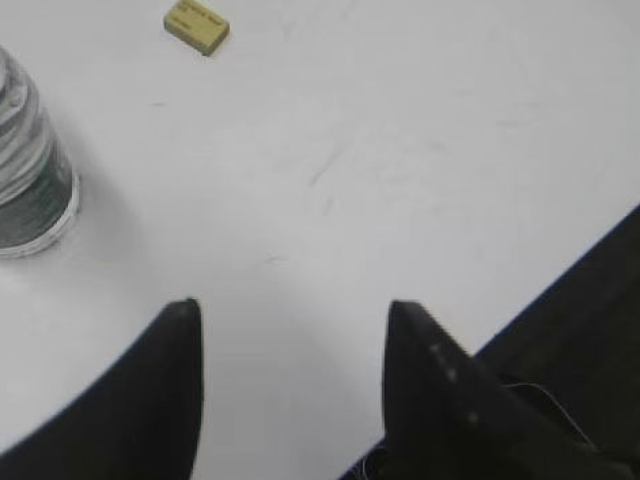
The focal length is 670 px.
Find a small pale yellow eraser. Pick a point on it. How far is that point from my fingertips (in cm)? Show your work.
Where the fingertips would meet: pixel (294, 366), depth ≈ 12.0 cm
Small pale yellow eraser: pixel (189, 21), depth ≈ 36.9 cm
Ahead = object depth − fingertip depth = 36.9 − 12.0 = 24.9 cm
Right of the fingertips ≈ -5.2 cm
Down from the fingertips ≈ -11.7 cm
Distance = √(ahead² + right² + down²) = √(24.9² + (-5.2)² + (-11.7)²) = 28.0 cm
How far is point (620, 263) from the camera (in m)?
1.13
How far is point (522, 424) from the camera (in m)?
0.08
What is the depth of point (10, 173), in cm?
23.8
